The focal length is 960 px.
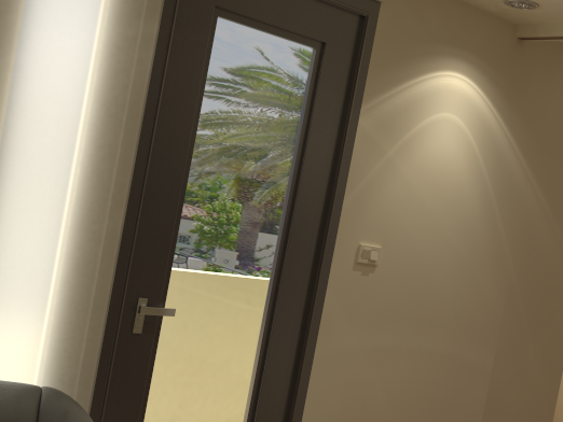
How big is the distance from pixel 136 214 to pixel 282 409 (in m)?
1.12

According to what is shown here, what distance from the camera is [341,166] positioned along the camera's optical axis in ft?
12.9

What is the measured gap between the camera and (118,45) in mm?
3239

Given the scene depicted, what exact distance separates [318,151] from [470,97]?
91cm

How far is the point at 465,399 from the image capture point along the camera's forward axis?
4.65 meters

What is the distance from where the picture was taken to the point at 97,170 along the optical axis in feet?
10.7

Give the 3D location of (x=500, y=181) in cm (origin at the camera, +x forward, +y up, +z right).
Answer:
(460, 14, 106)

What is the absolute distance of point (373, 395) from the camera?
13.9ft

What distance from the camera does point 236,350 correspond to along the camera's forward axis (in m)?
3.81

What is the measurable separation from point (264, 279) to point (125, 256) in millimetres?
683

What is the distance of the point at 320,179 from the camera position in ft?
12.9

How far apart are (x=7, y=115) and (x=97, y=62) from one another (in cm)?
36

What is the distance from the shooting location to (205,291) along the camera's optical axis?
3676 millimetres

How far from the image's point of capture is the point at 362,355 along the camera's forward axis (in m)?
4.17

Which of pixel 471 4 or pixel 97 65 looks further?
pixel 471 4

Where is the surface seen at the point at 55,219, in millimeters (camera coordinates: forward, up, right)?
(3175, -27, -747)

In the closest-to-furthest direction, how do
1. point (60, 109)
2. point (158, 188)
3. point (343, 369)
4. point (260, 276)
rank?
point (60, 109) → point (158, 188) → point (260, 276) → point (343, 369)

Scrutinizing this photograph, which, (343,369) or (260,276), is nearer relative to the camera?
(260,276)

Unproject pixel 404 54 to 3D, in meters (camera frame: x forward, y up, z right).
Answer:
(4.10, 0.67, 0.53)

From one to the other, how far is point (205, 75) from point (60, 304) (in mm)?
984

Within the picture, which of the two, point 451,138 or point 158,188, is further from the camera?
point 451,138

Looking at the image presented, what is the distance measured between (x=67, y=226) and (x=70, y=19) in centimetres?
68

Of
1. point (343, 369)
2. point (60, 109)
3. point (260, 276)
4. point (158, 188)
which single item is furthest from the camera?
point (343, 369)
